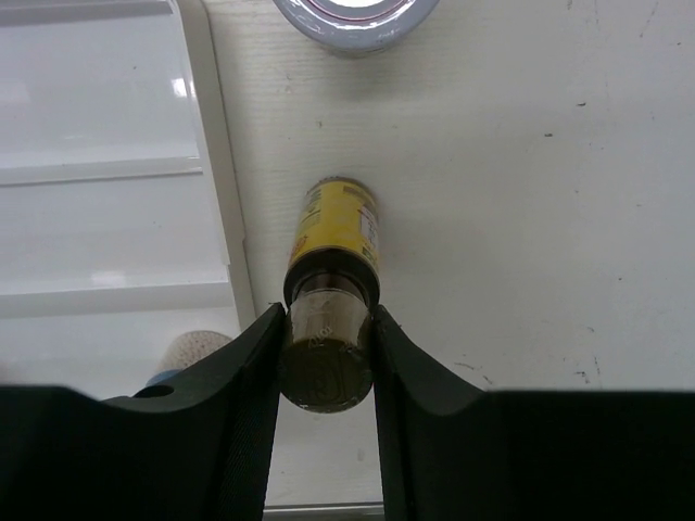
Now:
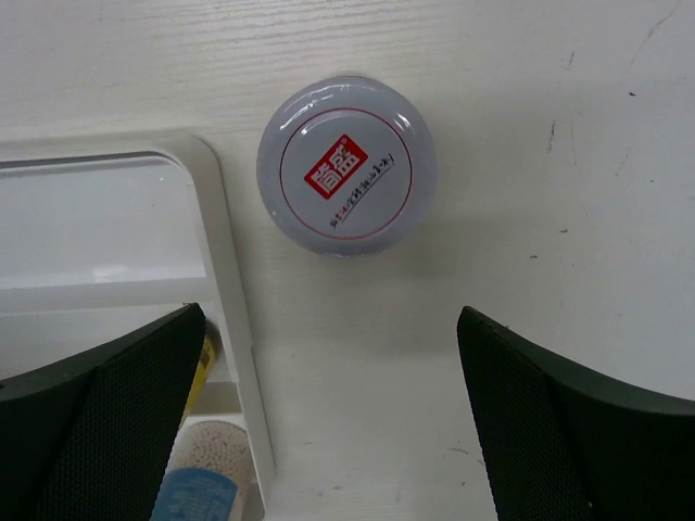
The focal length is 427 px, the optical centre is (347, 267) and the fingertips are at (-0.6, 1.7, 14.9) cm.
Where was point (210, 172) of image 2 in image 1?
[201, 30]
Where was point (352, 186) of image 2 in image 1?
out of view
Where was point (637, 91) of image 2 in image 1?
out of view
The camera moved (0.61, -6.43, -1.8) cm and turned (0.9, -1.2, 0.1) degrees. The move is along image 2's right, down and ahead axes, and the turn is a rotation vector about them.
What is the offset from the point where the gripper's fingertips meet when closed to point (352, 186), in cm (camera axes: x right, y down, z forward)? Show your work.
In image 1: out of view, so can't triangulate
Estimated depth ≈ 14.4 cm
Right of the camera = (x - centre x) × depth / focal length = (352 - 347) × 14.4 / 427 = 0.2 cm
Down from the camera = (y - centre y) × depth / focal length = (186 - 267) × 14.4 / 427 = -2.7 cm
From the fingertips = (right, down, depth) - fingertips = (0.2, -2.7, 14.4) - (-0.6, 1.7, 14.9) = (0.8, -4.4, -0.5) cm
Between the fingers? no
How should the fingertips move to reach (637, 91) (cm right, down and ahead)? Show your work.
In image 1: out of view, so can't triangulate
Estimated depth ≈ 21.6 cm
Right of the camera ≈ 14.9 cm
Down from the camera ≈ -9.0 cm
From the fingertips = (right, down, depth) - fingertips = (14.9, -9.0, 21.6) - (-0.6, 1.7, 14.9) = (15.5, -10.7, 6.7) cm
Between the fingers? no
